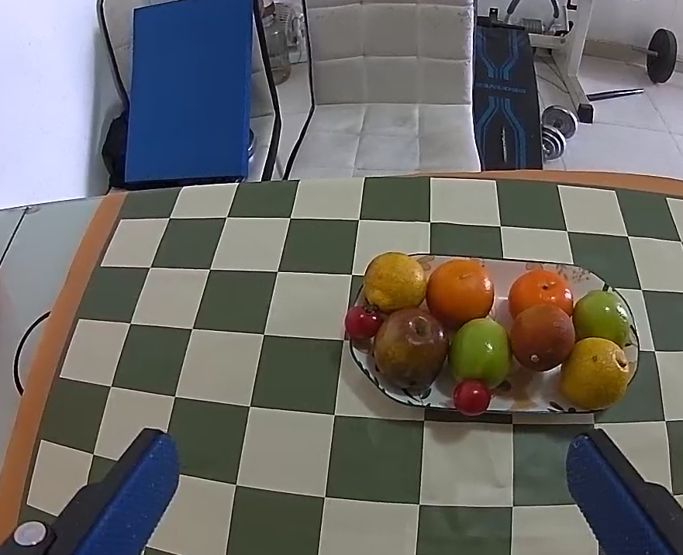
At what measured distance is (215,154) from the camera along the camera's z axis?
0.998m

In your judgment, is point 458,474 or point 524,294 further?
point 524,294

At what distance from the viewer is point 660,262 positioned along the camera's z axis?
1.530ft

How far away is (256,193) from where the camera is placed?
0.583m

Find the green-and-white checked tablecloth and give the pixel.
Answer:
(290,511)

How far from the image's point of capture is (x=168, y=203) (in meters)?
0.594

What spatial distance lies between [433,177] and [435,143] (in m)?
0.525

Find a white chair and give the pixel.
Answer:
(391,70)

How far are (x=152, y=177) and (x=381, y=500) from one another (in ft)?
2.929

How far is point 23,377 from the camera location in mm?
474

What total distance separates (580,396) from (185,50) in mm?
1019

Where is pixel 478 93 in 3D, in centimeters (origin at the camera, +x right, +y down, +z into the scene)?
(48.4, -66.5, 156.6)

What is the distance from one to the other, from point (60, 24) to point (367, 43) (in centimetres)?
73.2

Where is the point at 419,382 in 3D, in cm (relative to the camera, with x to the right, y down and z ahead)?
(6.5, 8.8, 38.6)

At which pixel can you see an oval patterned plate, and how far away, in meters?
(522, 405), 0.380 meters

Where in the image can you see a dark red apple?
(410, 349)

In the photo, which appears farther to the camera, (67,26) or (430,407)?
(67,26)

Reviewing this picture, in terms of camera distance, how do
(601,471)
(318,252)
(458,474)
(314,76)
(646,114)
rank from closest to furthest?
(601,471), (458,474), (318,252), (314,76), (646,114)

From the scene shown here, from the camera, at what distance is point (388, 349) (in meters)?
0.382

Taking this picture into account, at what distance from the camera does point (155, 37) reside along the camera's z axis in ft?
3.098

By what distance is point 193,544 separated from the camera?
0.358 metres
